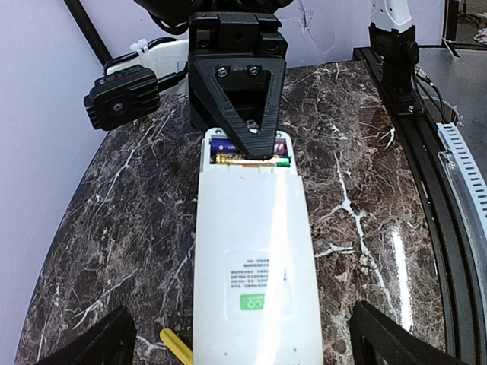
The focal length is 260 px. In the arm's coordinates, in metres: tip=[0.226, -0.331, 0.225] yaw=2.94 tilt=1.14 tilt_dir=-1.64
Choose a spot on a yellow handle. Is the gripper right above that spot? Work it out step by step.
Yellow handle: pixel (183, 353)
Spot straight below the gripper: (244, 322)
Gap right in the picture ≈ -0.131 m
Gap up in the picture ≈ -0.002 m
Picture right, in the arm's axes = (cos(yaw), sin(yaw)) = (cos(2.94), sin(2.94)) = (-0.980, 0.200)
Picture up, in the arm's axes = (-sin(yaw), cos(yaw)) = (-0.200, -0.980)
Move = gap right × picture right + gap up × picture up = -0.131 × (-0.980, 0.200) + (-0.002) × (-0.200, -0.980) = (0.129, -0.024) m
New position = tip + move = (0.226, -0.331) + (0.129, -0.024) = (0.355, -0.355) m
Length of the move = √(0.129² + (-0.024)²) = 0.131 m
Lined up (within 0.02 m)? 0.131 ≥ 0.02, so no
